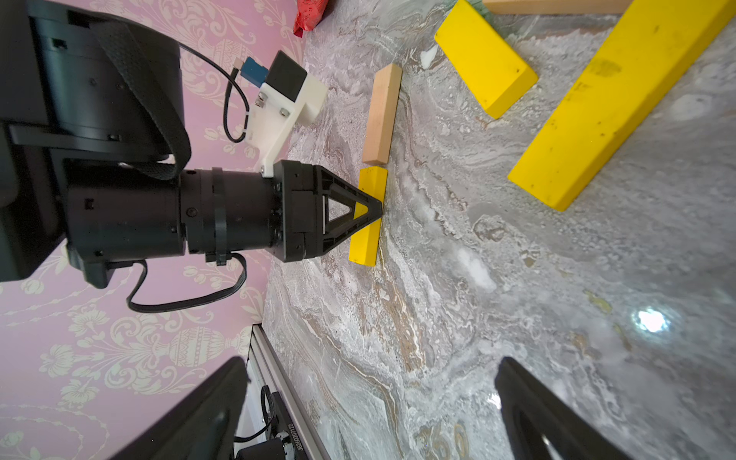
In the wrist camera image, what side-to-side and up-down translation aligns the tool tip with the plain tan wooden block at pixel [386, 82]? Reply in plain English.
Translate 1.6 cm to the right and 9.2 cm up.
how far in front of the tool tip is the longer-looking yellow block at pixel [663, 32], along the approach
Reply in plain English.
Close to 6.1 cm.
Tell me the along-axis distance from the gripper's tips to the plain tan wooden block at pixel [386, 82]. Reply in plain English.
22.2 cm or so.
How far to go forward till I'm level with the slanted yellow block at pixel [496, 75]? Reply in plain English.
About 11.9 cm along the axis.
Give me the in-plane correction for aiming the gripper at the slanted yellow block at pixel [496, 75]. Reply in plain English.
Adjust 7.8 cm to the right and 9.4 cm up.
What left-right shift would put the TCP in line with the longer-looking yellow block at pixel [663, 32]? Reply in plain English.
Something like 11.6 cm to the right.
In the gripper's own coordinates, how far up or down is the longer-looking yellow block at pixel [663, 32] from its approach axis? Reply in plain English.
In the gripper frame, the vertical correction needed to align with the longer-looking yellow block at pixel [663, 32] is 10.6 cm up.
